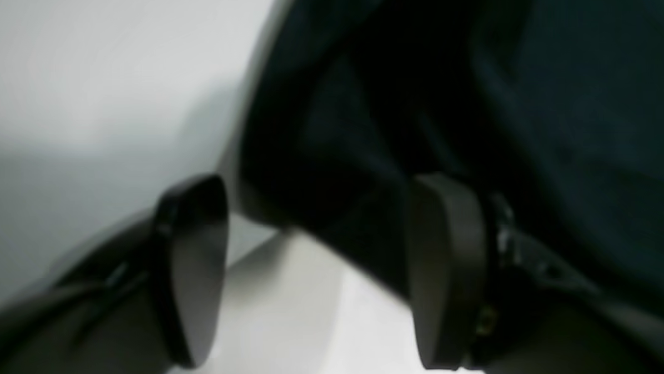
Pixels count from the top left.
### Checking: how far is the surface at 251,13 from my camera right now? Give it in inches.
5.9 in

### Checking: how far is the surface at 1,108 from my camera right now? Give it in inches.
4.6 in

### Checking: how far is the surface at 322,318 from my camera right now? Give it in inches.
5.3 in

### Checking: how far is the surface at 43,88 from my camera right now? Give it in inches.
4.8 in

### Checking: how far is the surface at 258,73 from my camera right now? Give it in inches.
5.7 in

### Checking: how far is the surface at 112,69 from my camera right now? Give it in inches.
5.1 in

